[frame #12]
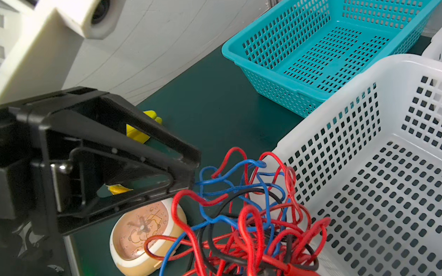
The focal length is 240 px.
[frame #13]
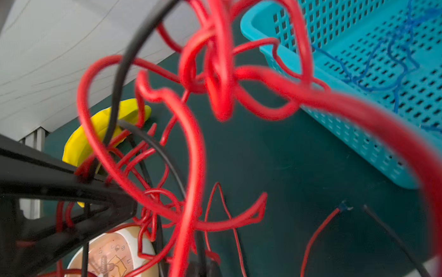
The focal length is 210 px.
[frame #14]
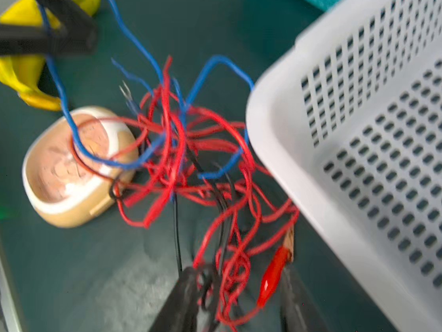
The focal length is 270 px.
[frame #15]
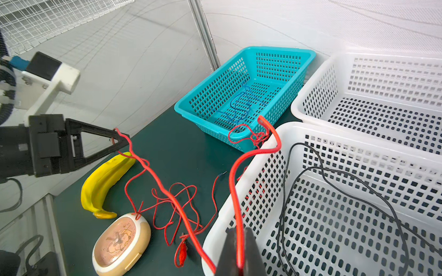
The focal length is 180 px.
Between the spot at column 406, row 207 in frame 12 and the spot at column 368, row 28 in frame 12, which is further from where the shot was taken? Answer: spot at column 368, row 28 in frame 12
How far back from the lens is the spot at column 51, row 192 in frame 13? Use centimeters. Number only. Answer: 9.3
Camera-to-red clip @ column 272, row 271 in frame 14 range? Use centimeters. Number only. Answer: 21.9
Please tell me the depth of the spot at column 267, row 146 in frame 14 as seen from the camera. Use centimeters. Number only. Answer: 14.6
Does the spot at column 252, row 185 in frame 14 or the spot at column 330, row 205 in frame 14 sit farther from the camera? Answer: spot at column 252, row 185 in frame 14
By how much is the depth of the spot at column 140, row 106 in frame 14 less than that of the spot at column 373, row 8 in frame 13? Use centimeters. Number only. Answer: 4.8
